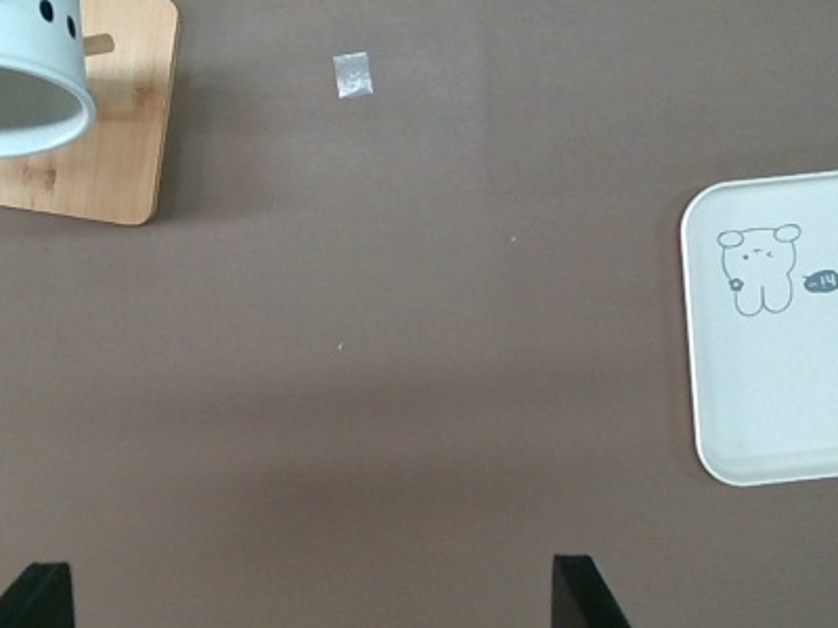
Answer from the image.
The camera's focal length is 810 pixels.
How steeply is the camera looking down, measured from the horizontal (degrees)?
approx. 82 degrees
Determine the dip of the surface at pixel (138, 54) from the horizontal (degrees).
approx. 0 degrees
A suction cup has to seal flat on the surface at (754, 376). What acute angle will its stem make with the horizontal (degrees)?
approx. 89 degrees
